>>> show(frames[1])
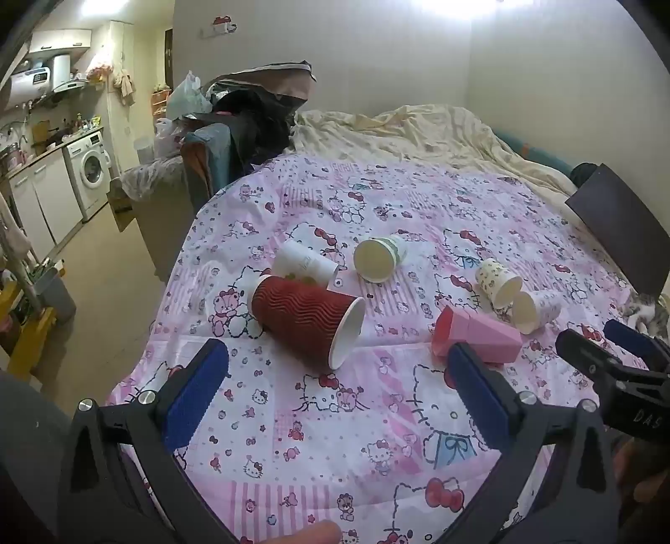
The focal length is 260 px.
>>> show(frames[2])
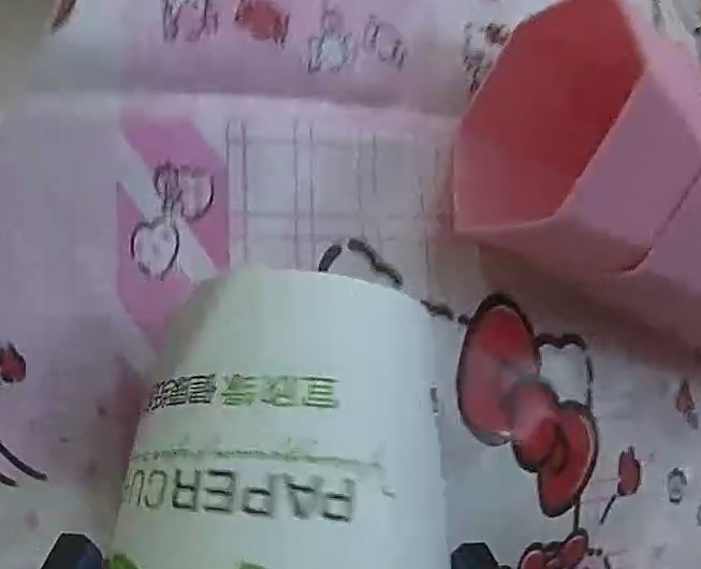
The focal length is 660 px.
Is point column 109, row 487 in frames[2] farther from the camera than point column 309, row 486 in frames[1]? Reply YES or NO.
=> NO
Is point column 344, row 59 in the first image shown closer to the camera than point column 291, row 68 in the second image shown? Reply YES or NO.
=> NO
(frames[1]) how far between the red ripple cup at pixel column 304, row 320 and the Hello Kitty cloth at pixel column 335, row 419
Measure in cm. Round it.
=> approx. 11 centimetres
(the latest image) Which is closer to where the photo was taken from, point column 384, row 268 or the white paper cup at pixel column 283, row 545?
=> the white paper cup at pixel column 283, row 545
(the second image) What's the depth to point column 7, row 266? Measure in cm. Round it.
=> approx. 13 centimetres
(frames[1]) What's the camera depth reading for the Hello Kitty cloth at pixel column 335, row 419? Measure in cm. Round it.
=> approx. 23 centimetres
